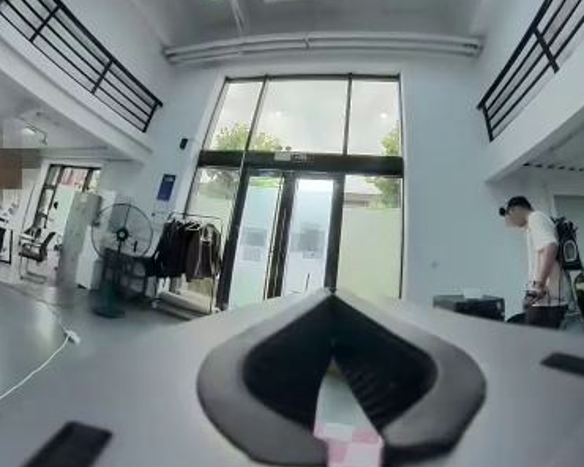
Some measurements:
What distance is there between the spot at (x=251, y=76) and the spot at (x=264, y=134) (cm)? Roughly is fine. 145
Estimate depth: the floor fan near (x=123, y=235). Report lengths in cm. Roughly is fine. 282
